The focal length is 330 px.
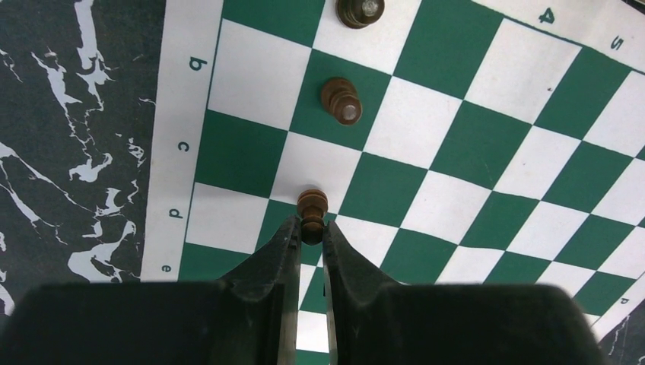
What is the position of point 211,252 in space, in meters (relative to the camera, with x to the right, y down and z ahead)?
(-0.057, 0.037, 0.179)

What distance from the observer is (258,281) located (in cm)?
7.8

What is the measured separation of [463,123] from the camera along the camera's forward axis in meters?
0.156

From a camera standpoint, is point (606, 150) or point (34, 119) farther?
point (606, 150)

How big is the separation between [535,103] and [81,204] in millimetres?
224

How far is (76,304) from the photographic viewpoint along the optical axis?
0.032m

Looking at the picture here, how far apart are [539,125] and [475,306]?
0.164 m

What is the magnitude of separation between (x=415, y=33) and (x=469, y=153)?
65mm

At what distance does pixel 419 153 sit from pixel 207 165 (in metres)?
0.103

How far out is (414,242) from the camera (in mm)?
188

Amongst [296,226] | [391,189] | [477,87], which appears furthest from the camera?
[391,189]

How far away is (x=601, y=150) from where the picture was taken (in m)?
0.171

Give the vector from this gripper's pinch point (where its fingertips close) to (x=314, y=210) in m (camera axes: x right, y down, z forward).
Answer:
(0.001, -0.006, 0.008)

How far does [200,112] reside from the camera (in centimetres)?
14.3

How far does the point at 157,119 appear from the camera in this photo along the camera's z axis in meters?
0.143

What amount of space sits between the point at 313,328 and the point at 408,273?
73 millimetres

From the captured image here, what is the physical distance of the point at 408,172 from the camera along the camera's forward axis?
0.547ft

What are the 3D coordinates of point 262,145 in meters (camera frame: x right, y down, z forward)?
(-0.025, -0.019, 0.153)

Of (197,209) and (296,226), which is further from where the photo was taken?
(197,209)

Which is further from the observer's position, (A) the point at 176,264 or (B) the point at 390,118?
(A) the point at 176,264

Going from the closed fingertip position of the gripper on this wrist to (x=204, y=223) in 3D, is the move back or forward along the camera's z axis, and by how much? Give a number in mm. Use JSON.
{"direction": "forward", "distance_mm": 20}

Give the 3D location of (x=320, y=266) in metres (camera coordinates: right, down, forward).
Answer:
(0.002, 0.047, 0.191)

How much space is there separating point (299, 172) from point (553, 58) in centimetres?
12.6

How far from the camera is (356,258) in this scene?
96mm

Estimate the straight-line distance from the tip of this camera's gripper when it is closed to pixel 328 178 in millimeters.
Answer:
27

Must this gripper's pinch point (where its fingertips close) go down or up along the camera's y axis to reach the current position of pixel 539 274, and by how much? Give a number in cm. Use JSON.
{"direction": "down", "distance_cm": 4.0}

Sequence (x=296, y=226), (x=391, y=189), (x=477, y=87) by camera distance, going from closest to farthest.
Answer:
(x=296, y=226) < (x=477, y=87) < (x=391, y=189)
